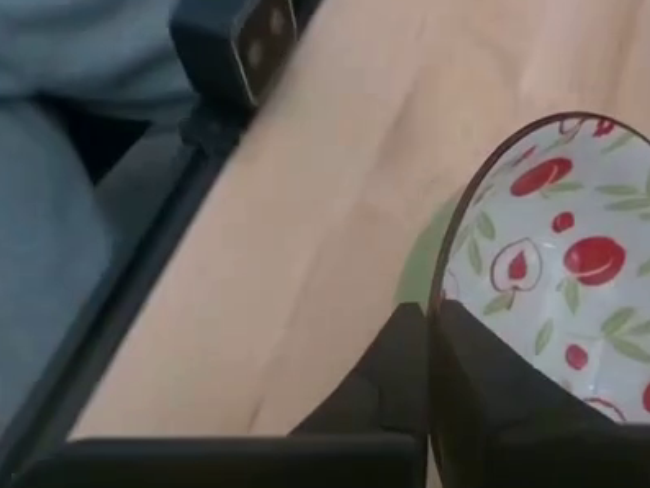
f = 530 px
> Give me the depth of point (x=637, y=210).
0.154 m, roughly.
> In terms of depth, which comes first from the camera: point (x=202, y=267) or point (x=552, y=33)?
Closer: point (x=202, y=267)
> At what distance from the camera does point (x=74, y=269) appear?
I'd say 0.464 m.
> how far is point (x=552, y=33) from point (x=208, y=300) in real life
Best guess: 0.206 m.
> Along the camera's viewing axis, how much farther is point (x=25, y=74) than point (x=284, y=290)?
Roughly 0.269 m.
